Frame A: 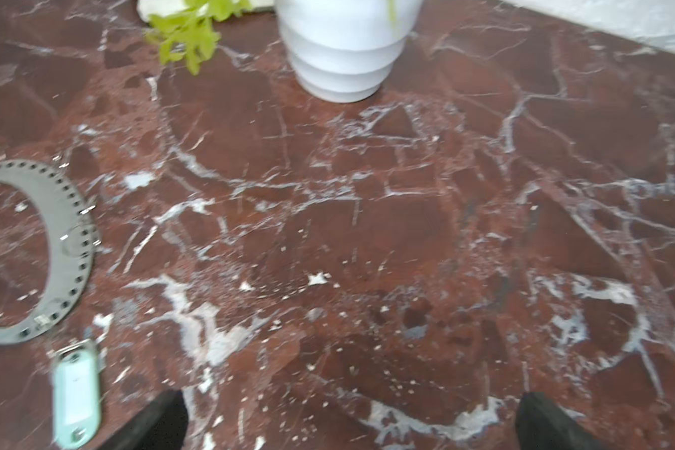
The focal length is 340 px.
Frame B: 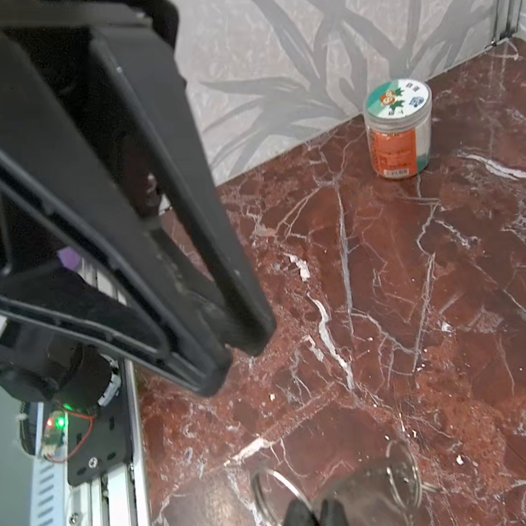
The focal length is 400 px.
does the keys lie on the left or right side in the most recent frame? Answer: right
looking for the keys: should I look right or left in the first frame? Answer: left
